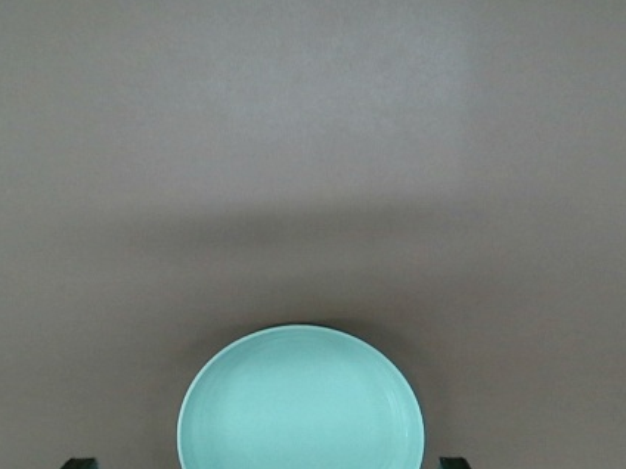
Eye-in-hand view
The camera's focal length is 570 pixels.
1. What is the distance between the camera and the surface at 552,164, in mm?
443 millimeters
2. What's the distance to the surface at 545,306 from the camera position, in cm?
46.1 centimeters
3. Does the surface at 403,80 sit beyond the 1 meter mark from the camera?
no
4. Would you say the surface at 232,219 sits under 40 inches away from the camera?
yes
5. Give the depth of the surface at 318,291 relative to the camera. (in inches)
18.1 inches
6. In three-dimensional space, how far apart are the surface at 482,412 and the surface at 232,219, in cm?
26.2 centimeters
